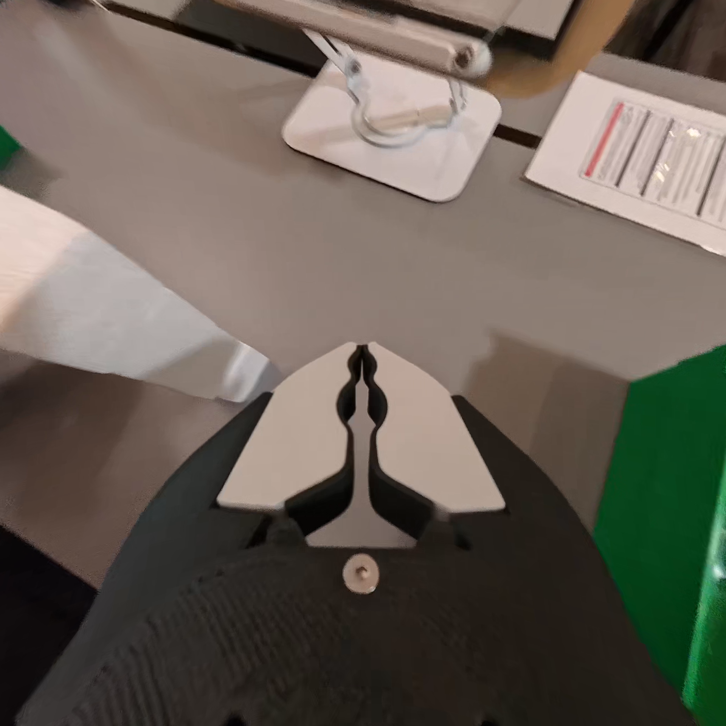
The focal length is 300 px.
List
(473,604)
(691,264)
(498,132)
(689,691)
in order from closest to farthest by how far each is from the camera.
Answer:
(473,604) < (689,691) < (691,264) < (498,132)

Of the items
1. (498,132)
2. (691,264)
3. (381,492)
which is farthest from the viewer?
(498,132)

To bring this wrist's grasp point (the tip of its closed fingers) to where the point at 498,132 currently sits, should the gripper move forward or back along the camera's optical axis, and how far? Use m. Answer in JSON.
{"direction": "forward", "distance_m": 0.211}

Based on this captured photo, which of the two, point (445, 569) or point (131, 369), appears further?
point (131, 369)

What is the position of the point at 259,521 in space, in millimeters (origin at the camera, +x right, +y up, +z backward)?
(-21, -32, -62)

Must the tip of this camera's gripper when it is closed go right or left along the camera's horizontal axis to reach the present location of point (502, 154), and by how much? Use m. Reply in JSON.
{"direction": "right", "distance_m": 0.159}

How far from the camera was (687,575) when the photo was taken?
0.16 meters

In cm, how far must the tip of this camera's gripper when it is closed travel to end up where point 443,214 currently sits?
25.6

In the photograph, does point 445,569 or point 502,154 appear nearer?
point 445,569

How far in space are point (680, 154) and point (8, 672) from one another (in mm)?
803

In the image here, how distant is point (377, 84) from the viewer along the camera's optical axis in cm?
37.2

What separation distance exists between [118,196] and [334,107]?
276 mm

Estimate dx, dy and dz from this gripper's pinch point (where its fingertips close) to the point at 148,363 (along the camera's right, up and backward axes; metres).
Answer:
(-0.113, -0.008, -0.015)

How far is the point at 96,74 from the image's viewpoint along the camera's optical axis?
0.41 m

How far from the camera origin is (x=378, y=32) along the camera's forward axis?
8.00 inches

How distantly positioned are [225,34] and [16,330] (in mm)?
547

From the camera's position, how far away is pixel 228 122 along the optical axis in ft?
1.24

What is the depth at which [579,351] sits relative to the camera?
0.29 metres

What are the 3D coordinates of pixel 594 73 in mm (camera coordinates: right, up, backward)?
(281, 351, -370)

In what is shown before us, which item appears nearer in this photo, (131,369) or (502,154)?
(131,369)

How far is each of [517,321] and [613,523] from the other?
178 millimetres

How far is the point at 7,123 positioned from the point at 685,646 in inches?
31.36

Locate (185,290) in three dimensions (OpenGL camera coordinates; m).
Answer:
(-0.186, 0.076, -0.320)

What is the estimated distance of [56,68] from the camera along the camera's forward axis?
0.41 metres

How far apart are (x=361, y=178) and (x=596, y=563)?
385 mm

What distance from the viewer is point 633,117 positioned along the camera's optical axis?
13.75 inches

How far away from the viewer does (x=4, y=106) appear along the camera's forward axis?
1.310ft
